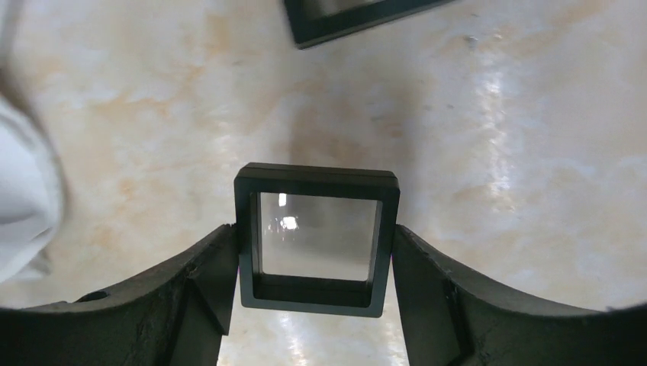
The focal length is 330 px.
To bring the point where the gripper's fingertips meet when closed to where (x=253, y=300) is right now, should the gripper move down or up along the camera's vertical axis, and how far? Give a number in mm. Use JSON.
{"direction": "down", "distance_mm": 34}

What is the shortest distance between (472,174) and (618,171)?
62 millimetres

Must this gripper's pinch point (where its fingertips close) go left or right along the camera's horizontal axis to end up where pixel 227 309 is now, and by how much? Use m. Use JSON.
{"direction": "left", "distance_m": 0.031}

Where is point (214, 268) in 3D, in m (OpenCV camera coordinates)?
(-0.035, 0.027, 0.106)

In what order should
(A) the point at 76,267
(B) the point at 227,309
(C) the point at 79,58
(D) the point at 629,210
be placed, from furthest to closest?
(A) the point at 76,267
(C) the point at 79,58
(D) the point at 629,210
(B) the point at 227,309

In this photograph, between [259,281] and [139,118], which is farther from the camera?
[139,118]

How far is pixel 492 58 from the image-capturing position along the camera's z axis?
142 mm

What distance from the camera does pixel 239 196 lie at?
13.7cm

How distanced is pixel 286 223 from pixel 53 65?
0.538 feet

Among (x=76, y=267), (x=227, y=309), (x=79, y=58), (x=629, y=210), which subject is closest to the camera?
(x=227, y=309)

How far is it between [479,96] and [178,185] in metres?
0.170

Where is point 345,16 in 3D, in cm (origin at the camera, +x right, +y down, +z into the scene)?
(0.8, -6.2, 12.1)

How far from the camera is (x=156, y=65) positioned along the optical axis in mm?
173

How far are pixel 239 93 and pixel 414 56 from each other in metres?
0.088

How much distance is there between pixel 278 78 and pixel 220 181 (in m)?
0.069

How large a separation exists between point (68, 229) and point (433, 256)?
0.247m

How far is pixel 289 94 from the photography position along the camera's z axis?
0.165 metres

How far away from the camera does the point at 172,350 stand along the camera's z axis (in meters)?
0.076

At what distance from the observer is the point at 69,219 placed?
0.735ft

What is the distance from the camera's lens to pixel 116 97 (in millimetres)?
184

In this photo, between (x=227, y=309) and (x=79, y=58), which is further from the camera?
(x=79, y=58)

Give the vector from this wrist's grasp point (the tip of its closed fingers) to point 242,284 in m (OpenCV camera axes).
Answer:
(-0.034, 0.026, 0.004)

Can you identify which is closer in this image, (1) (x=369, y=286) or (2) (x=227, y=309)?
(2) (x=227, y=309)

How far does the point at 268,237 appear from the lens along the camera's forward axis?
15.6 cm

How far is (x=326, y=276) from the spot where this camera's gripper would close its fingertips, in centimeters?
2.8

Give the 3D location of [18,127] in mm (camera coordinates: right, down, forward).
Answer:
(-180, -34, 193)

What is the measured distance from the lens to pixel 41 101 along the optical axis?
0.195m
